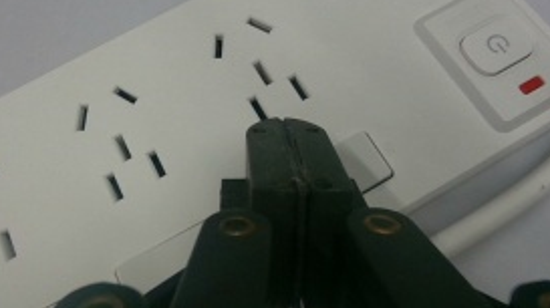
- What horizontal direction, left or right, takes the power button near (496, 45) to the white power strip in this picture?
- Left.
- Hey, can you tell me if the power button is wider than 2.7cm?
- No.
